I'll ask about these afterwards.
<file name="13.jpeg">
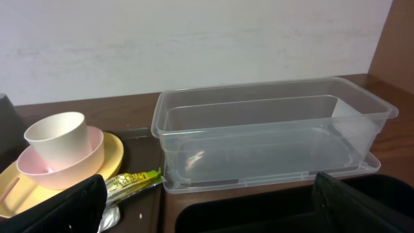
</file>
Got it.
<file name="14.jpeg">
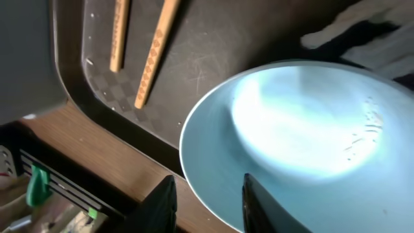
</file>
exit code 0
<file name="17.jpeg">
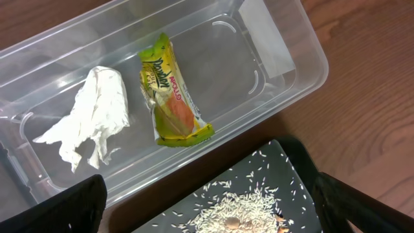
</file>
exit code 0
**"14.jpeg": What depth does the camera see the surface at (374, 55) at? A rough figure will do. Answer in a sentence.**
It's about 11 centimeters away.

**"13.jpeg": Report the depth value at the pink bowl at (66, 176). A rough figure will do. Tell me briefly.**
Somewhere near 29 centimeters.

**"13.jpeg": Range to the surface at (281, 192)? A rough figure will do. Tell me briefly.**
Somewhere near 25 centimeters.

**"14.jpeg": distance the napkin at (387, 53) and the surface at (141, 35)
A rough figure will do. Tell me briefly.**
Somewhere around 14 centimeters.

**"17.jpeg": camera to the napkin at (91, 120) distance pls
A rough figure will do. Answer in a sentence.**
That's 22 centimeters.

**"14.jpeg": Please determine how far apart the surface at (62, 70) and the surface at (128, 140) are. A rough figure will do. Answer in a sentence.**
I'd say 8 centimeters.

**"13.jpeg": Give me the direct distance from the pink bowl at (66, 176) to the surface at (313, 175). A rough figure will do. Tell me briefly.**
~36 centimeters

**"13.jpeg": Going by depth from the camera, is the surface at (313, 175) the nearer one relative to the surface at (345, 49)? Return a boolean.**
True

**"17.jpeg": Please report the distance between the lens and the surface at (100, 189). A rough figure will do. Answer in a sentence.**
It's roughly 9 centimeters from the lens.

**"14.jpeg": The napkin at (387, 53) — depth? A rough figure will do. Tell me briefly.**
Approximately 10 centimeters.

